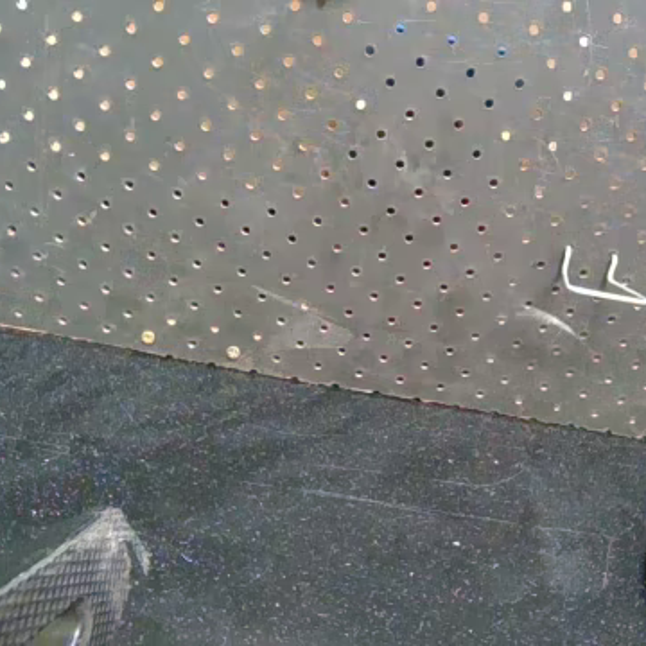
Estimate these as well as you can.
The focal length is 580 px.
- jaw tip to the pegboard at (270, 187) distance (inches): 10.0
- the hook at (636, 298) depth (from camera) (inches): 13.4
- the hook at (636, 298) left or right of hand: right
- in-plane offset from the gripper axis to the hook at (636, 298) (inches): right 4.9 and down 2.6
